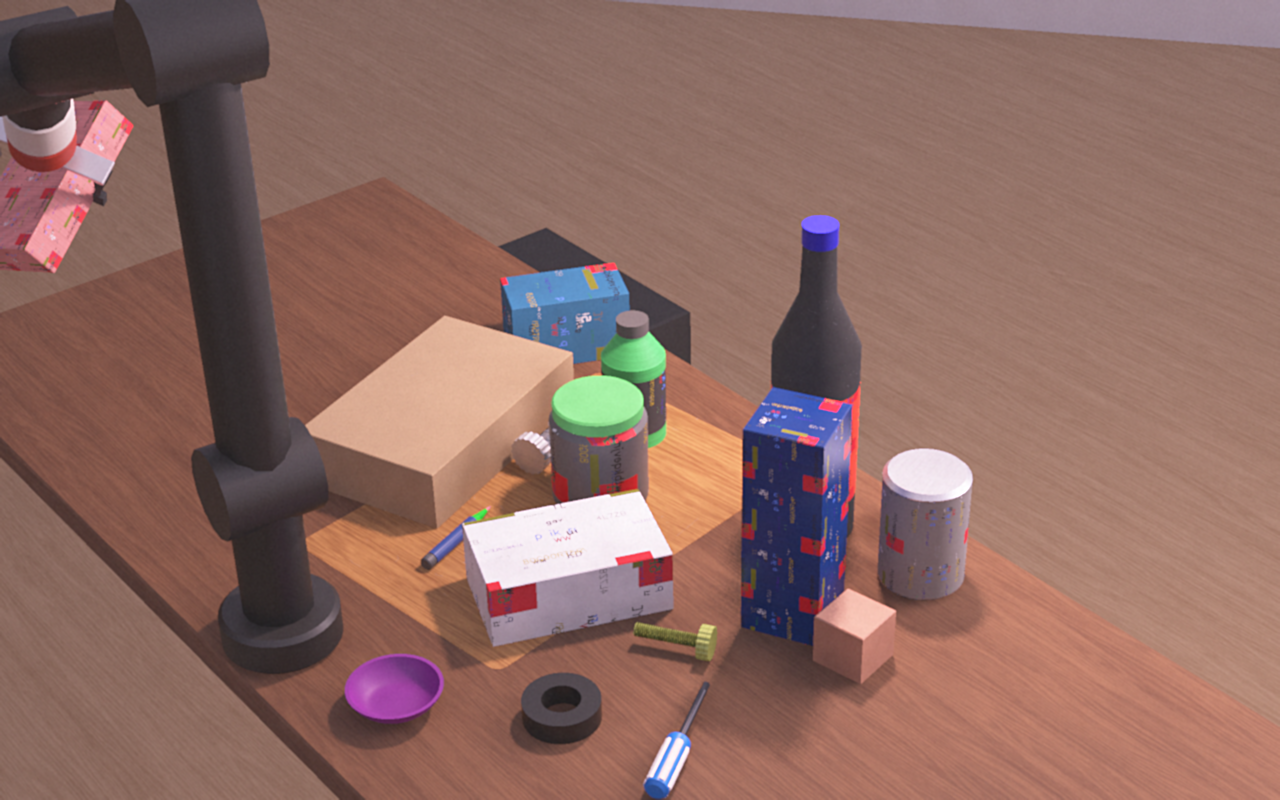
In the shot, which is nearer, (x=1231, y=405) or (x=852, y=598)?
(x=852, y=598)

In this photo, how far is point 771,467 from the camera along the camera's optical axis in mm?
1587

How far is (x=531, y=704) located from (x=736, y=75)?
3509 millimetres

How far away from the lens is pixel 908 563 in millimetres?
1691

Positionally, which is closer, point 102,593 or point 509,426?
point 509,426

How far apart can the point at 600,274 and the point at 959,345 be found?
6.284 feet

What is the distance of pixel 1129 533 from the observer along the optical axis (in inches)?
131.49

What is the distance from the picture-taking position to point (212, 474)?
155.8 cm

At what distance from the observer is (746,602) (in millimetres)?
1670

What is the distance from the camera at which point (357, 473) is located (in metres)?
1.830

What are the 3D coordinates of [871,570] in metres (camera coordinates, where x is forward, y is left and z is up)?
(1.749, -0.200, -0.147)

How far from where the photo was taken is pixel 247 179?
4.759ft

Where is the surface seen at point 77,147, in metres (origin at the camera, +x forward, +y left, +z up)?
(1.841, 0.511, 0.230)

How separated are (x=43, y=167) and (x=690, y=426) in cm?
64.1

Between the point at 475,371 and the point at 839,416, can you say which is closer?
the point at 839,416

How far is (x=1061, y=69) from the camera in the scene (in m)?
4.915

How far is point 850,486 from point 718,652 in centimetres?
20.3
